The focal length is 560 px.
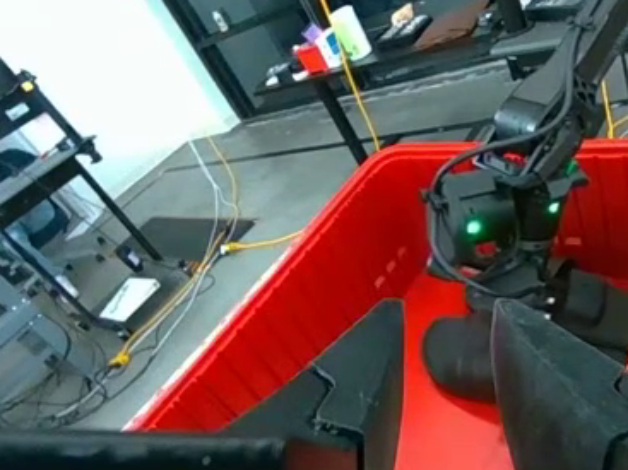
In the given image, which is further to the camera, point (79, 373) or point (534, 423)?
point (79, 373)

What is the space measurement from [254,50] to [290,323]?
190.85 inches

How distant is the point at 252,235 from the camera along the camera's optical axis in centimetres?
346.0

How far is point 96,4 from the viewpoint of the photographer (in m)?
4.771

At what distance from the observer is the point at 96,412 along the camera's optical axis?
2.783 metres

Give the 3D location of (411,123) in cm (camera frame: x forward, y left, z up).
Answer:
(365.6, -65.9, 74.6)

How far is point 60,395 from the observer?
3.042 meters

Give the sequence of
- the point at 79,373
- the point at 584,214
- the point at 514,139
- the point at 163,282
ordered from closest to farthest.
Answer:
the point at 514,139
the point at 584,214
the point at 79,373
the point at 163,282

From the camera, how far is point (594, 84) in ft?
1.492

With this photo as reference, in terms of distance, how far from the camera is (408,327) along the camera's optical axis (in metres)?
0.800

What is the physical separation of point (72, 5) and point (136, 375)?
323.2 centimetres

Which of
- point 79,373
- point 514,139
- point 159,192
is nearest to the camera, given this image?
point 514,139

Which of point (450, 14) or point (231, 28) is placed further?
point (231, 28)

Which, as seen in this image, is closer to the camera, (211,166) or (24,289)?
(24,289)

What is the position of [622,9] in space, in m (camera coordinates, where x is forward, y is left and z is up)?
(0.442, -0.266, 0.196)

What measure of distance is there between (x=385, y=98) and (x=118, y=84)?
7.513 feet

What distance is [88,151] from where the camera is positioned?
304.2 cm

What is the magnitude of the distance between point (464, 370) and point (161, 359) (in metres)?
2.462

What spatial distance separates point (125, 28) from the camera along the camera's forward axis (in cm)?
493.8

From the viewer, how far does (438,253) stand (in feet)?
1.765

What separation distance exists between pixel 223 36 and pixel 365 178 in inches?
187.51

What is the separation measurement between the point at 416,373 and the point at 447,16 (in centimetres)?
198.7

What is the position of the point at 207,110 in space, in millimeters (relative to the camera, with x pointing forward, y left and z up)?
(5462, 981, 1188)
